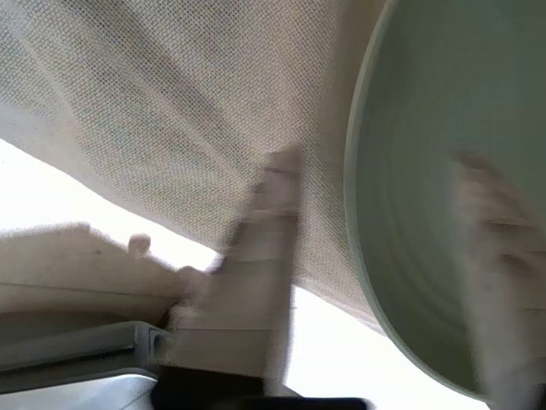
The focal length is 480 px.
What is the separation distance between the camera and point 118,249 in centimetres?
64.7

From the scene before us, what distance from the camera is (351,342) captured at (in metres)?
0.754

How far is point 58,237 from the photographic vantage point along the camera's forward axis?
62.6 centimetres

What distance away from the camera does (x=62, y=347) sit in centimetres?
45.8

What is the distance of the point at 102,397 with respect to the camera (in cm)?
43.5

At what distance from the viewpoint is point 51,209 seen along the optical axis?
612mm

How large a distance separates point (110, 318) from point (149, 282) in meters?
0.064

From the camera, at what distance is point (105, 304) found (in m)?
0.672

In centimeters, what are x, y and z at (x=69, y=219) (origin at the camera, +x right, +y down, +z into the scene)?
(-24.3, 1.7, 62.0)

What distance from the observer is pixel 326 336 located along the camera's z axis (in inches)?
29.26

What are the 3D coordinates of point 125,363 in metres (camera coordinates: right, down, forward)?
(-0.125, 0.136, 0.438)

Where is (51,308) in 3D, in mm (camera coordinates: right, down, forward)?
(-278, 131, 657)

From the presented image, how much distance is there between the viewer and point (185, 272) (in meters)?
0.676
